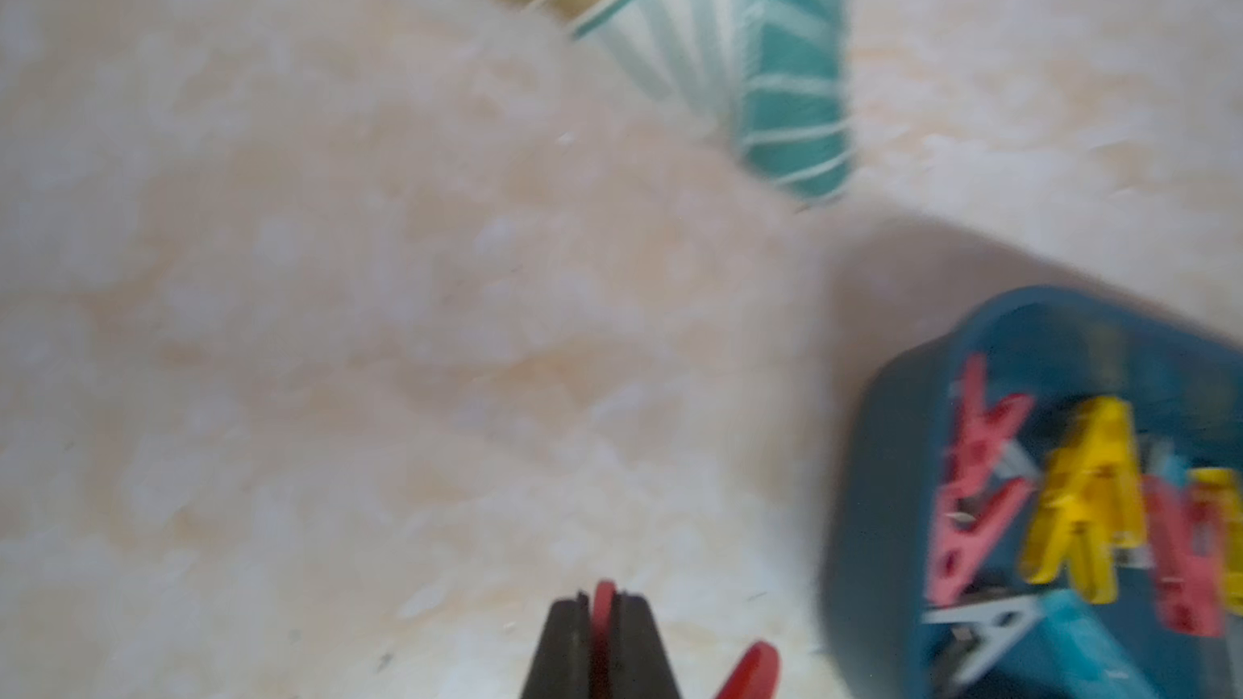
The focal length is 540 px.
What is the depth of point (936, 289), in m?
0.25
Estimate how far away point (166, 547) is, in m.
0.19
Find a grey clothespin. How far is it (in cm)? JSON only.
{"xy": [1234, 679], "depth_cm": 21.9}
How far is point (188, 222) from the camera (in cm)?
20.9
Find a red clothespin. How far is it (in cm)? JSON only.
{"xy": [1186, 518], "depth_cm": 22.5}
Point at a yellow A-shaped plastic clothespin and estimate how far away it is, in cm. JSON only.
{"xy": [1089, 518], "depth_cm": 21.8}
